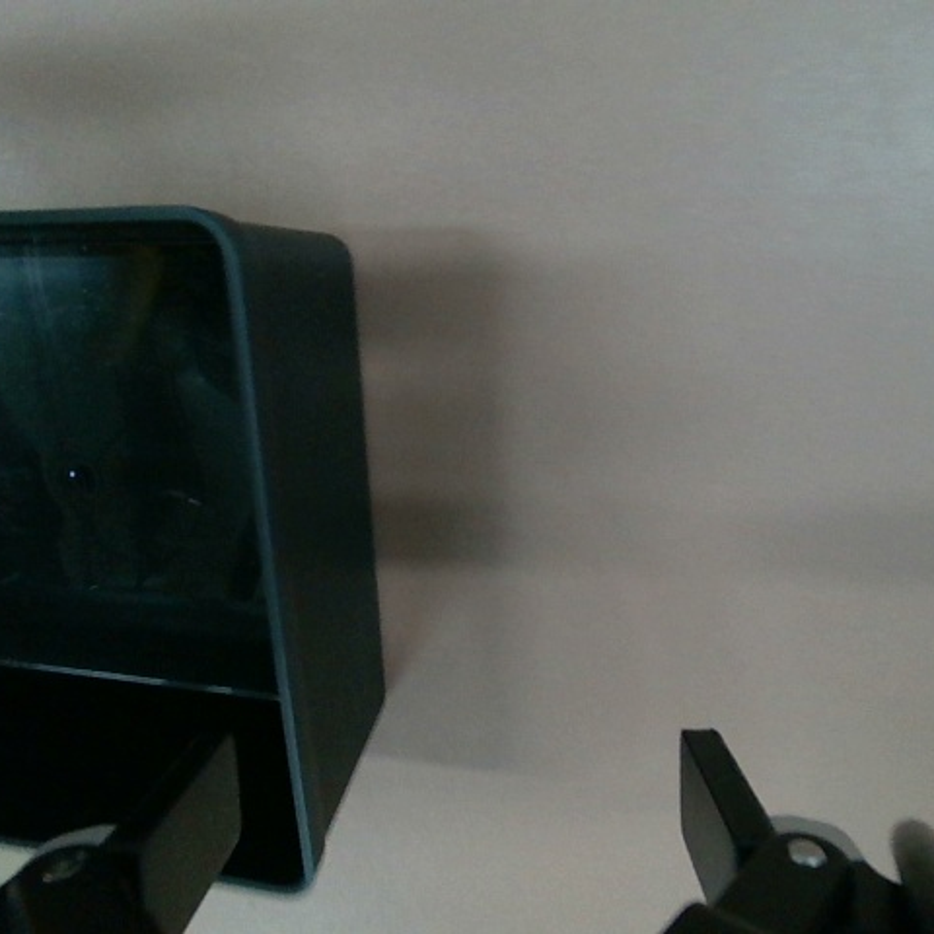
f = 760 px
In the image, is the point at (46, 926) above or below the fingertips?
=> The point at (46, 926) appears below the fingertips in the image.
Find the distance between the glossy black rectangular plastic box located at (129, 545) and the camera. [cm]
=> I'd say 36.0 cm.
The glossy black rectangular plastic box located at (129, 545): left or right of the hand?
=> Hmm, left.
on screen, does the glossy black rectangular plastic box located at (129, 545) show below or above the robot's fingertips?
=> In the camera image, the glossy black rectangular plastic box located at (129, 545) is above the robot's fingertips.
